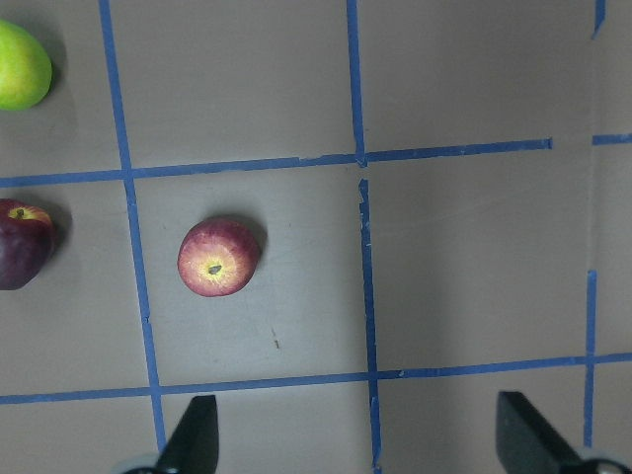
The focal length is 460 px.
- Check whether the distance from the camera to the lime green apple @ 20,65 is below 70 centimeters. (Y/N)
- Y
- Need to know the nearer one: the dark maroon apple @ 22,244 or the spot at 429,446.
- The dark maroon apple @ 22,244.
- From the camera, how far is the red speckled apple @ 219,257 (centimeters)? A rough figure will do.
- That's 42 centimeters.
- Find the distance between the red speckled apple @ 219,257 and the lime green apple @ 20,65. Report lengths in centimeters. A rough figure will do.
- Straight line: 24 centimeters.
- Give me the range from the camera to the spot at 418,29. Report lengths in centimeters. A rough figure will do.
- I'd estimate 45 centimeters.
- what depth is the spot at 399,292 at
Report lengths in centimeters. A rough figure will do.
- I'd estimate 49 centimeters.
